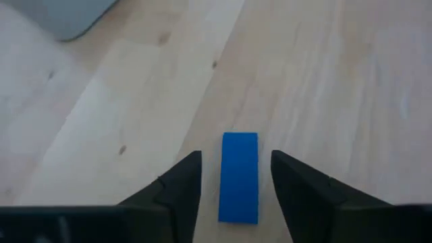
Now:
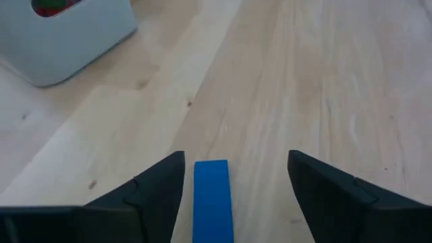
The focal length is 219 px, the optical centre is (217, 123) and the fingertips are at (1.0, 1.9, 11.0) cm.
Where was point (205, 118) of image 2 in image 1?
[232, 82]
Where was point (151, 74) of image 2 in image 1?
[172, 25]
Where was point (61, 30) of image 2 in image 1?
out of view
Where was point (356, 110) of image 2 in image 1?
[413, 78]
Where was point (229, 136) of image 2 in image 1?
[258, 103]
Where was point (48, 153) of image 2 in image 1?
[77, 116]
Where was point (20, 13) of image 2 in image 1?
out of view
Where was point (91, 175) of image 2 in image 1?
[120, 140]
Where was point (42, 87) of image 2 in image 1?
[63, 41]
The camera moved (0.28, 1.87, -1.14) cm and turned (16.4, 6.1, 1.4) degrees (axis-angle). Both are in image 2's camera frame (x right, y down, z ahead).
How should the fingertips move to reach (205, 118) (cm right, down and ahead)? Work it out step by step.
In image 1: (232, 82)
Lens distortion: small
Corrected for the turn = (232, 82) rotated by (-16.4, -6.1, -1.4) degrees = (208, 145)
Parallax in y = 145 − 118 = 27 px
Pixels from centre = 145 − 123 = 22 px
Depth = (focal length × move down − pixels from centre × move ahead) / parallax = (219 × 1.87 − 22 × (-1.14)) / 27 = (409.53 − (-25.08)) / 27 = 434.61 / 27 = 16.1 cm
Right of the camera = (x − centre x) × depth / focal length = (205 − 217) × 16.1 / 219 = -0.9 cm
Down from the camera = (y − centre y) × depth / focal length = (118 − 123) × 16.1 / 219 = -0.4 cm
Offset = (right, down, depth) − fingertips = (-0.9, -0.4, 16.1) − (1.0, 1.9, 11.0) = (-1.9, -2.3, 5.1) cm
Between the fingers? no
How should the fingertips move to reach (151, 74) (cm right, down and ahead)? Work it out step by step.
In image 1: (172, 25)
Lens distortion: small
Corrected for the turn = (172, 25) rotated by (-16.4, -6.1, -1.4) degrees = (150, 93)
Parallax in y = 93 − 74 = 19 px
Pixels from centre = 93 − 123 = -30 px
Depth = (focal length × move down − pixels from centre × move ahead) / parallax = (219 × 1.87 − (-30) × (-1.14)) / 19 = (409.53 − 34.2) / 19 = 375.33 / 19 = 19.8 cm
Right of the camera = (x − centre x) × depth / focal length = (151 − 217) × 19.8 / 219 = -6.0 cm
Down from the camera = (y − centre y) × depth / focal length = (74 − 123) × 19.8 / 219 = -4.4 cm
Offset = (right, down, depth) − fingertips = (-6.0, -4.4, 19.8) − (1.0, 1.9, 11.0) = (-7.0, -6.3, 8.8) cm
Between the fingers? no
